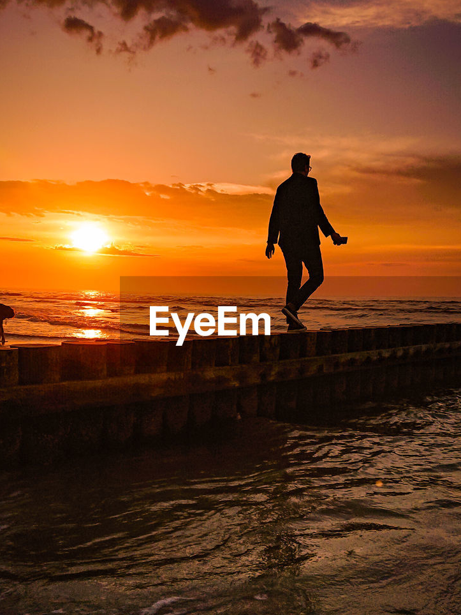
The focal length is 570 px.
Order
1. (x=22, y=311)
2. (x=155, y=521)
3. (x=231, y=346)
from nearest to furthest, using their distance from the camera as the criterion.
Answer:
(x=155, y=521), (x=231, y=346), (x=22, y=311)

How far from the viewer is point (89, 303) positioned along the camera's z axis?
40.5 metres

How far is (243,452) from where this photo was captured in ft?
18.2

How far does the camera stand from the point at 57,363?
478cm

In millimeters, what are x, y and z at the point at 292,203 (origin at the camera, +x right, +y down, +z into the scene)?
(868, -1447, 8036)

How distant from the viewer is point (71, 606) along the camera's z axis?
8.56ft

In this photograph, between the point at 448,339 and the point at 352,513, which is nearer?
the point at 352,513

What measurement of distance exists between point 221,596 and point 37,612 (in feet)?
2.82

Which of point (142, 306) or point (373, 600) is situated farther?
point (142, 306)

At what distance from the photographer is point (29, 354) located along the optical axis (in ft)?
15.2

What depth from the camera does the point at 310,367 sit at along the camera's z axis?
7.47 m

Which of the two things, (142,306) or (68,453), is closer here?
(68,453)

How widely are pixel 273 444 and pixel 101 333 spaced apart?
628 inches

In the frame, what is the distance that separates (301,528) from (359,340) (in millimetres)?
5175

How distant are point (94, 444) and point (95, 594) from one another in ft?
8.35

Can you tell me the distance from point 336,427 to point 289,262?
245 cm

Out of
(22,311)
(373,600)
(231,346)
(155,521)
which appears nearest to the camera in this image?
(373,600)

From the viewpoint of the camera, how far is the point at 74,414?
5.04m

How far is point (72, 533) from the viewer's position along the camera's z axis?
3.49 meters

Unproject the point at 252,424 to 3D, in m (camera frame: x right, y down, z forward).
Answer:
(0.26, 1.36, 6.57)

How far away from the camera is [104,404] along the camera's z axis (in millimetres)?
5148

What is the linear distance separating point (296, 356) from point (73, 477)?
354cm

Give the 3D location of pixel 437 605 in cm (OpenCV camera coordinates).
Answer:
(99, 143, 274)
